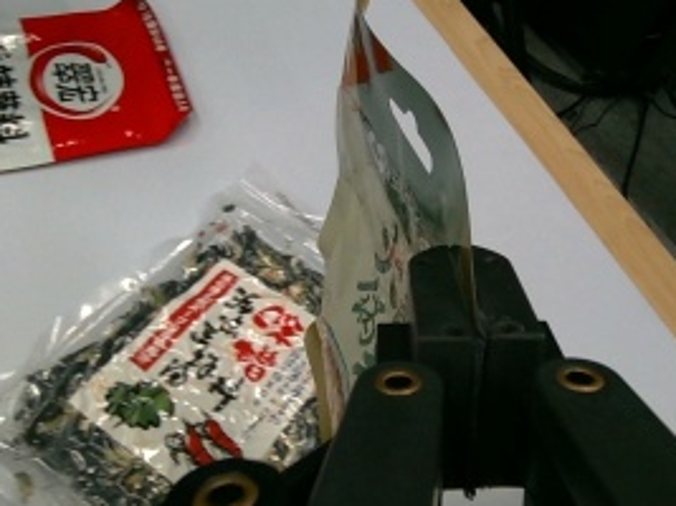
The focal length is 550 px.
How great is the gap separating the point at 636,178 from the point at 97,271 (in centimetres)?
149.5

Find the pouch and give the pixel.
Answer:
(398, 221)

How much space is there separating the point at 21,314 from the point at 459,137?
1.133ft

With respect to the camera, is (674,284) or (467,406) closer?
(467,406)

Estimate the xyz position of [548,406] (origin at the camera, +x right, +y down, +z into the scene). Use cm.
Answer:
(2.6, 1.9, 6.4)

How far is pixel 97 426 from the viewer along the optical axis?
11.86 inches

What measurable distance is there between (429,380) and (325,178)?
369 mm

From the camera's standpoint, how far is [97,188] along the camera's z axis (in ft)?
1.316

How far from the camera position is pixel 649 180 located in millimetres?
1461

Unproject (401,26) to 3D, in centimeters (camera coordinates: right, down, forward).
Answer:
(6.5, -22.9, 55.2)

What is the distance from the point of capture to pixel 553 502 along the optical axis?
0.065m

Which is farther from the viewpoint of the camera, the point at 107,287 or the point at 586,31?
the point at 586,31

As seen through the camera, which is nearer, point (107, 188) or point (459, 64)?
point (107, 188)

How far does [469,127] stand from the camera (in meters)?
0.483

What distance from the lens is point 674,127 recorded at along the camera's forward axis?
63.10 inches

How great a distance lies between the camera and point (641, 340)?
0.382m

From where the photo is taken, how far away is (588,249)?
1.390 ft

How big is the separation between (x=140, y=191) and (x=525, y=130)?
1.116ft
